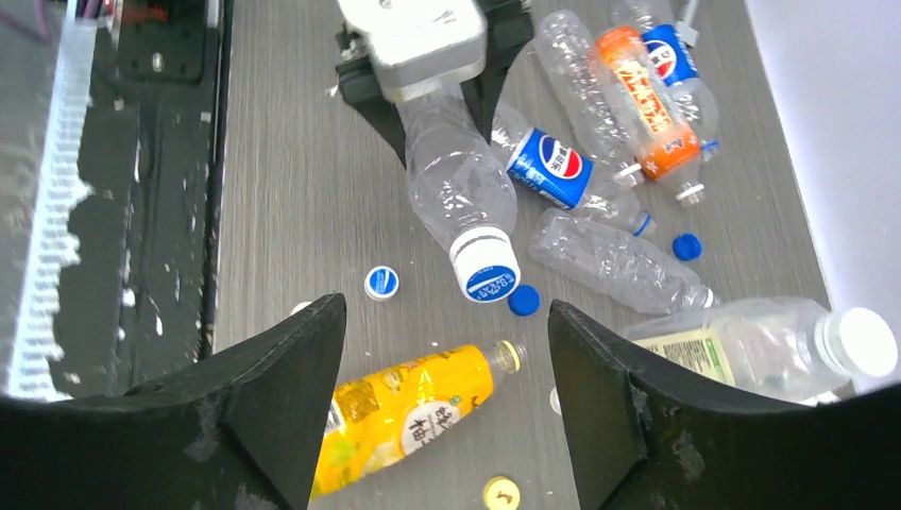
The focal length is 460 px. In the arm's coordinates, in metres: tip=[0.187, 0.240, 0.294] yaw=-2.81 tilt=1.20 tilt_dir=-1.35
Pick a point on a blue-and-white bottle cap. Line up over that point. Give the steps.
Blue-and-white bottle cap: at (383, 282)
Spot straight below the gripper: (364, 366)
Offset right in the picture: about 0.011 m
Offset up in the picture: about 0.075 m
Picture right, in the arm's axes = (cos(yaw), sin(yaw)) = (cos(-2.81), sin(-2.81)) = (-0.946, -0.326)
Picture up, in the arm's axes = (-sin(yaw), cos(yaw)) = (0.326, -0.946)
Move = offset right * picture right + offset up * picture up = 0.011 * (-0.946, -0.326) + 0.075 * (0.326, -0.946) = (0.014, -0.075) m
New position = tip + move = (0.187, 0.240) + (0.014, -0.075) = (0.201, 0.165) m
Distance to move = sqrt(0.014^2 + (-0.075)^2) = 0.076 m
Already lined up (within 0.02 m)? 0.076 >= 0.02, so no
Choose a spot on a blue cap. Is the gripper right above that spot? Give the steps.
Blue cap: at (524, 302)
Spot straight below the gripper: (364, 366)
Offset right in the picture: about 0.150 m
Offset up in the picture: about 0.064 m
Picture right, in the arm's axes = (cos(yaw), sin(yaw)) = (cos(-2.81), sin(-2.81)) = (-0.946, -0.326)
Picture up, in the arm's axes = (-sin(yaw), cos(yaw)) = (0.326, -0.946)
Move = offset right * picture right + offset up * picture up = 0.150 * (-0.946, -0.326) + 0.064 * (0.326, -0.946) = (-0.121, -0.109) m
New position = tip + move = (0.187, 0.240) + (-0.121, -0.109) = (0.066, 0.131) m
Distance to move = sqrt((-0.121)^2 + (-0.109)^2) = 0.163 m
Lined up (within 0.02 m)? 0.163 >= 0.02, so no
